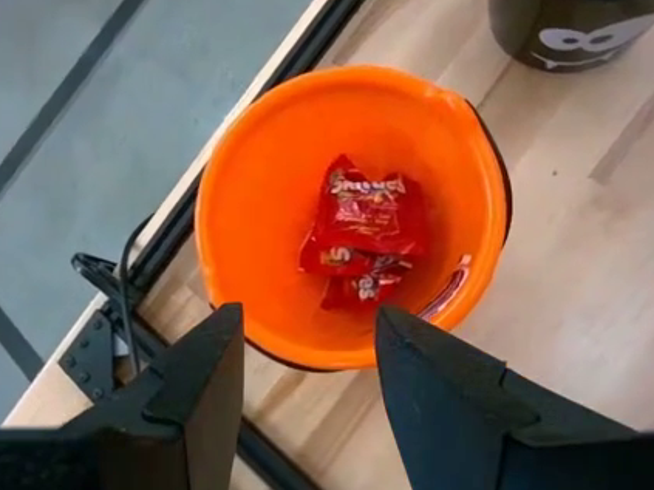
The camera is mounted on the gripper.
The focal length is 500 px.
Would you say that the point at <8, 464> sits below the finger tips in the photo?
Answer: yes
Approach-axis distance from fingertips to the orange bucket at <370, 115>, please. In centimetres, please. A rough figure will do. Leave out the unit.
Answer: 21
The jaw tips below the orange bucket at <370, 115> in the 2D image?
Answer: yes
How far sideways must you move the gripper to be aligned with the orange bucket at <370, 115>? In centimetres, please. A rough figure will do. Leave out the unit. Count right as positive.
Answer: 5
